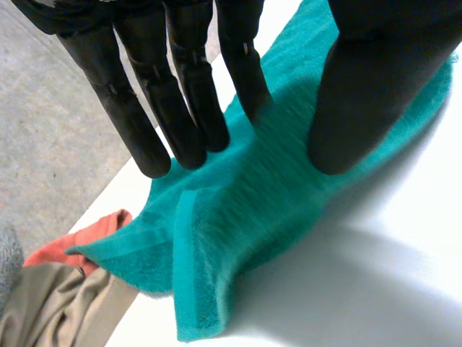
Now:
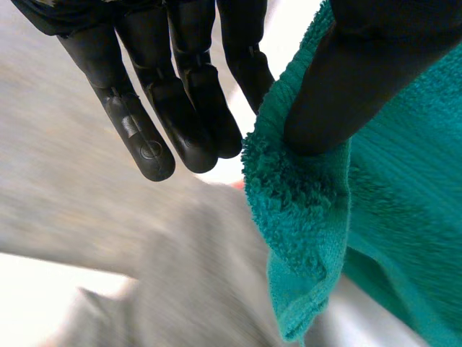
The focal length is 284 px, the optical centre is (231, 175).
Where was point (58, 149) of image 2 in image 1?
out of view
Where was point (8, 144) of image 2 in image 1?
out of view
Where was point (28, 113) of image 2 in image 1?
out of view
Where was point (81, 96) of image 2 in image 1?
out of view
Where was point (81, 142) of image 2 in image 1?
out of view
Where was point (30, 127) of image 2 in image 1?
out of view
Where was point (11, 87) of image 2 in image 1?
out of view
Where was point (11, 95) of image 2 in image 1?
out of view
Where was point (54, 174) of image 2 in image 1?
out of view
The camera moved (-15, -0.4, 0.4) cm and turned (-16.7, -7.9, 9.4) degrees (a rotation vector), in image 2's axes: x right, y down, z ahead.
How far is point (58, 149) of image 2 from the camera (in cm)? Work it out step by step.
Same point in image 1: out of view, so can't triangulate
Estimated depth ≈ 55.6 cm
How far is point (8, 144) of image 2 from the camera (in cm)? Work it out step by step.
Same point in image 1: out of view, so can't triangulate
Estimated depth ≈ 51.5 cm
